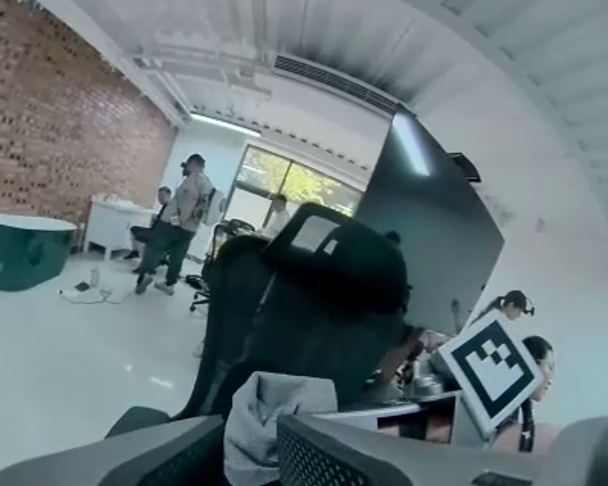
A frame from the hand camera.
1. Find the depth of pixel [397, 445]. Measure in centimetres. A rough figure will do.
About 6 centimetres.
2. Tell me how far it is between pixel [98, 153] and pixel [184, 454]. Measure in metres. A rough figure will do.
It's about 3.62 metres.
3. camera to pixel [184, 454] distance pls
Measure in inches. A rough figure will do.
I'd say 2 inches.
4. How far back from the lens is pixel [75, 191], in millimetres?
Approximately 2024 millimetres.
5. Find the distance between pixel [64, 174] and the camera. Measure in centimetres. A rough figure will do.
I'd estimate 180 centimetres.
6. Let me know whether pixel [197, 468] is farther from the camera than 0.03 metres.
Yep.
